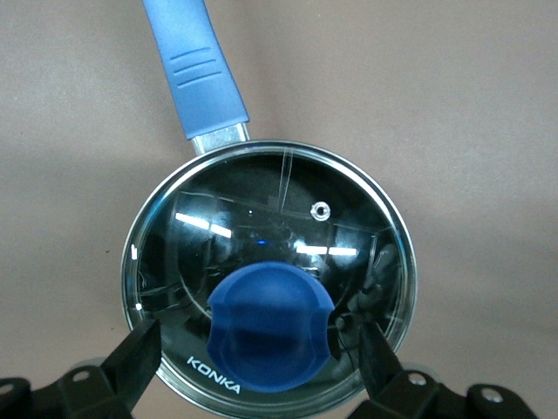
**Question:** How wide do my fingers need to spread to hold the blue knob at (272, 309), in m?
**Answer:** 0.052m

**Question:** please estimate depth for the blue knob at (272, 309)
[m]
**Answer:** 0.155m

